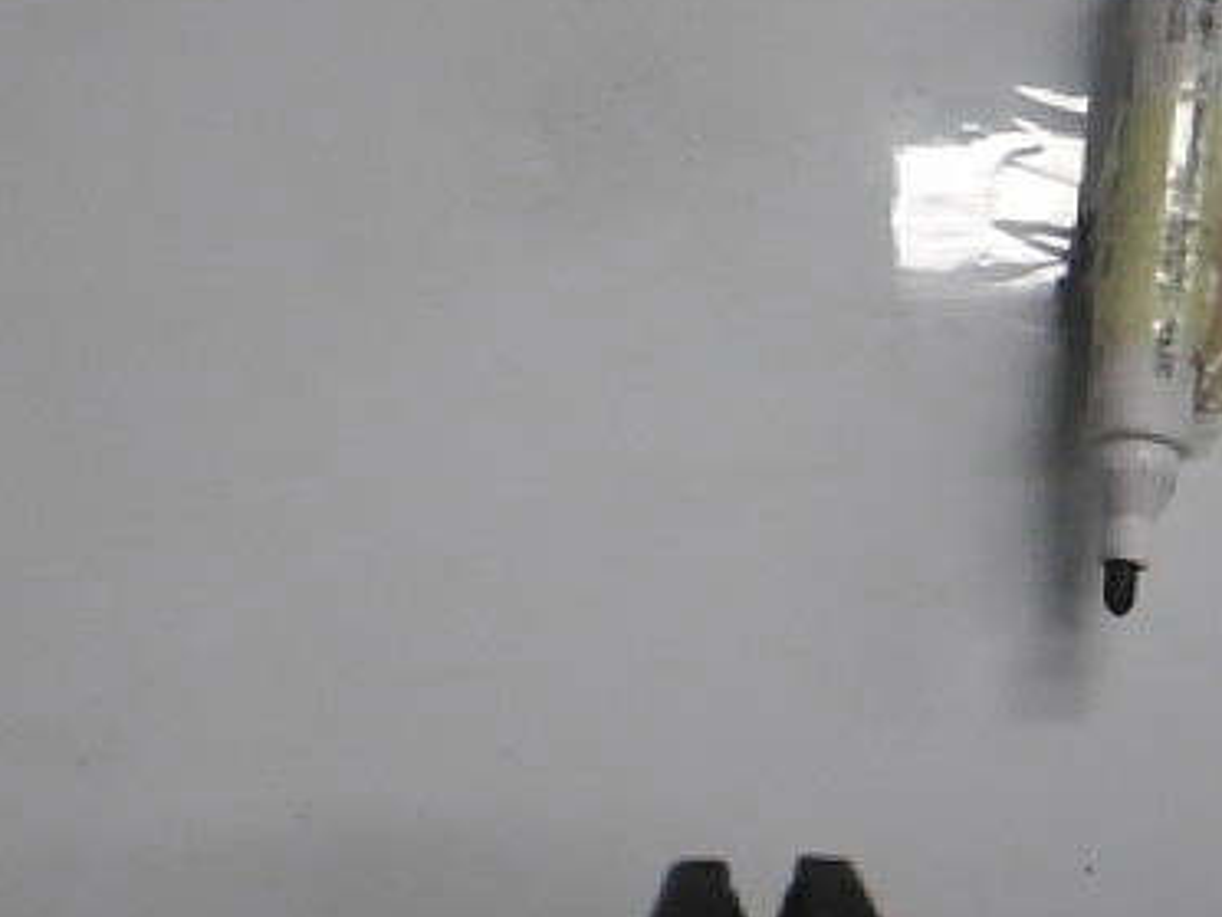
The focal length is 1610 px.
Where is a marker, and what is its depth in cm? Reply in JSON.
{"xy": [1157, 195], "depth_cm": 24.7}
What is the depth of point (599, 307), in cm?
27.0
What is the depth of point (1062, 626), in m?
0.252
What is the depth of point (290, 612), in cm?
25.4
